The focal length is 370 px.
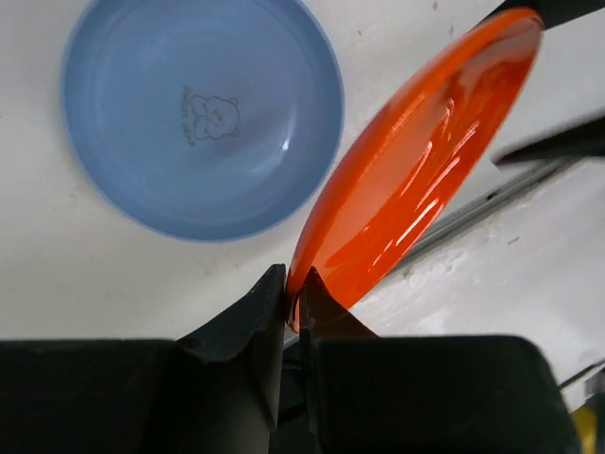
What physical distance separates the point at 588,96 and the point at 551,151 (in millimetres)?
384

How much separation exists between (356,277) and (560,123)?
366 millimetres

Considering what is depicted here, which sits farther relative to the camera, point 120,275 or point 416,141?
point 120,275

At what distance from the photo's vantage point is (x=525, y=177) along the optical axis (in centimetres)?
43.2

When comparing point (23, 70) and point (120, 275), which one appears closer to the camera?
point (23, 70)

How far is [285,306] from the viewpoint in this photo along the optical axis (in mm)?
123

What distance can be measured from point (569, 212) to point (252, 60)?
0.446 metres

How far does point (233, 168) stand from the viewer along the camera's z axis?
309 mm

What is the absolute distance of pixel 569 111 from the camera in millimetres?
405

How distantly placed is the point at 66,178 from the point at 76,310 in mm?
122

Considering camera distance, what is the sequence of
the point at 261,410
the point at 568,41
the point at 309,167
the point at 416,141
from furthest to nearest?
the point at 568,41 > the point at 309,167 > the point at 416,141 > the point at 261,410

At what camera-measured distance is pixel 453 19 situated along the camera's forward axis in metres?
0.318

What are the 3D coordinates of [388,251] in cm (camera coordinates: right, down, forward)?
(4.6, 1.3, 19.8)

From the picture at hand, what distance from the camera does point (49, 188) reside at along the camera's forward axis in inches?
10.92

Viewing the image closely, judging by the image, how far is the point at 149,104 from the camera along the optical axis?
269mm

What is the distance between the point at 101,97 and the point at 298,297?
0.730ft

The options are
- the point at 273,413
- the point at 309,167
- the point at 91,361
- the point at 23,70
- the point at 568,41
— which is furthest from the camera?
the point at 568,41

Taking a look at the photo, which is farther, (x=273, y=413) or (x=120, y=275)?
(x=120, y=275)

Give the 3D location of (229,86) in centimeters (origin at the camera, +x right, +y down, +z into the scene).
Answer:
(-5.5, -10.5, 28.1)

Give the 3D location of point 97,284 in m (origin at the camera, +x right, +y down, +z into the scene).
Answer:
(-0.179, 0.050, 0.322)

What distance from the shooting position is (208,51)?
0.266 meters

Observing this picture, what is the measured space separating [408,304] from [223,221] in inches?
10.31

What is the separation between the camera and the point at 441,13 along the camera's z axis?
31.2 cm
